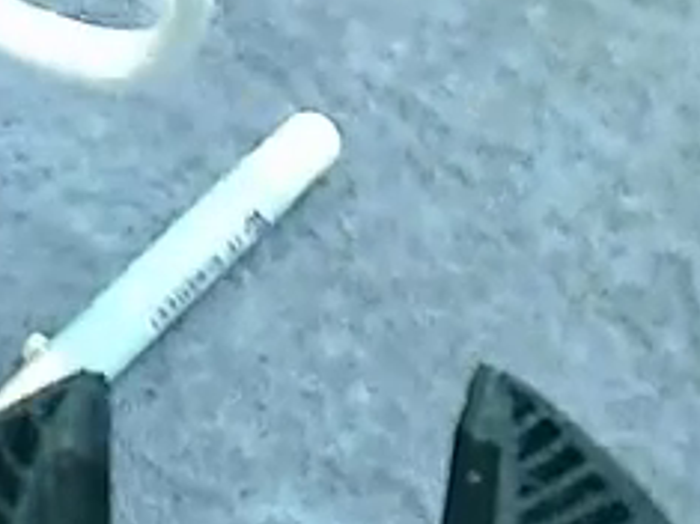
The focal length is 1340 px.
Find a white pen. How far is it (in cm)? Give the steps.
Pixel: (162, 284)
Edge pixels: (134, 259), (180, 314)
Span in pixels = sqrt((180 - 134)^2 + (314 - 259)^2) = 72 px
Physical span: about 1.2 cm
Distance from the camera = focal length * physical span / span in pixels = 1340 * 1.2 / 72 = 22.3 cm
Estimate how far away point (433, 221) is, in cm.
23.3
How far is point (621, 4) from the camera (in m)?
0.25
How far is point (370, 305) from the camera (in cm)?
22.7
